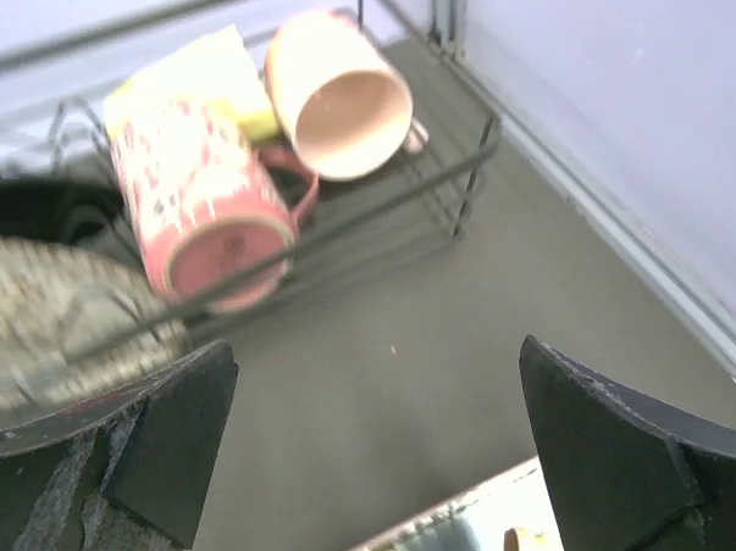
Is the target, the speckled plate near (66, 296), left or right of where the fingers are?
left
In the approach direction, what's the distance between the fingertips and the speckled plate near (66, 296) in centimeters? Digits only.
8.3
